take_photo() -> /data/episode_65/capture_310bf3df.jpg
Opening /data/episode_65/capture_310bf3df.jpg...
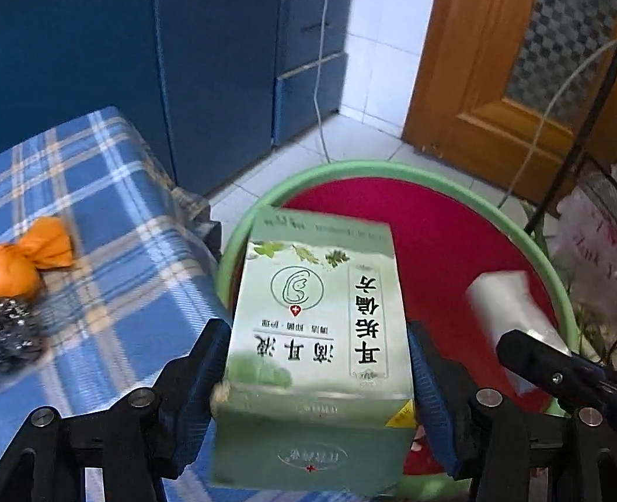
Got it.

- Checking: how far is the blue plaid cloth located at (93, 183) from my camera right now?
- 22.3 cm
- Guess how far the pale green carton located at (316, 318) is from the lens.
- 11.0 cm
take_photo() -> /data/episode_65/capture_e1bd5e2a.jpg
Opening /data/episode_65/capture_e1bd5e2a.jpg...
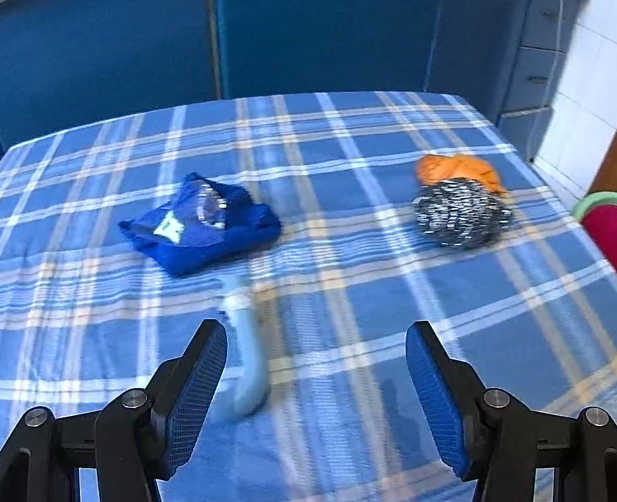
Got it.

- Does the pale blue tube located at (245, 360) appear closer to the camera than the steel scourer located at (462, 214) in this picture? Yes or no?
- yes
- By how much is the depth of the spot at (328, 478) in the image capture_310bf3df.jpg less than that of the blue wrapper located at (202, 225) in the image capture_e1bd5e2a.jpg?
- 9.9 cm
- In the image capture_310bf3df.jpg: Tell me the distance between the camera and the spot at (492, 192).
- 112.3 cm
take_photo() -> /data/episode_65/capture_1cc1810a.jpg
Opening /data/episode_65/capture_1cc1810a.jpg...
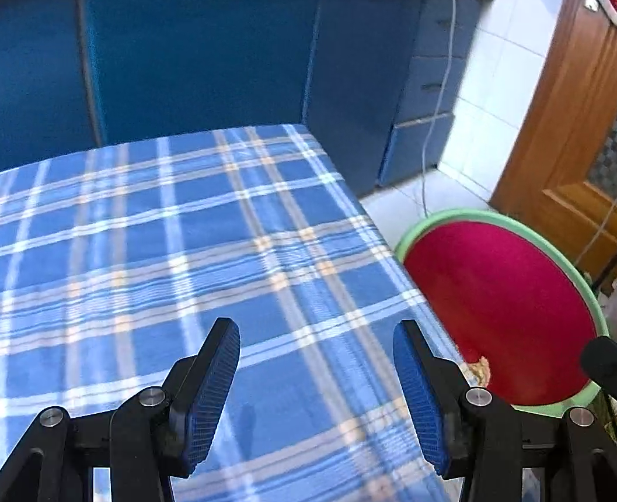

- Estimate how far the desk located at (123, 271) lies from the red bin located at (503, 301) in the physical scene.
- 43.4 cm
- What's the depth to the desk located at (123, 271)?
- 24.8 cm
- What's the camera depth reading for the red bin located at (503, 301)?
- 42.0 cm
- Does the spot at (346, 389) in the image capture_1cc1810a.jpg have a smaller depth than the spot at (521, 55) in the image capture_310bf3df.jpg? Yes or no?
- yes
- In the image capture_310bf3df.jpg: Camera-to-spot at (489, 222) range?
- 27.3 cm
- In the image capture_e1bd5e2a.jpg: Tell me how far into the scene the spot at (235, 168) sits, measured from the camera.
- 27.3 cm
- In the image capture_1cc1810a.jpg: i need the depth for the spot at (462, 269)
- 41.5 cm
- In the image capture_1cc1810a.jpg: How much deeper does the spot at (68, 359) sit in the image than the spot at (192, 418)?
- 11.8 cm
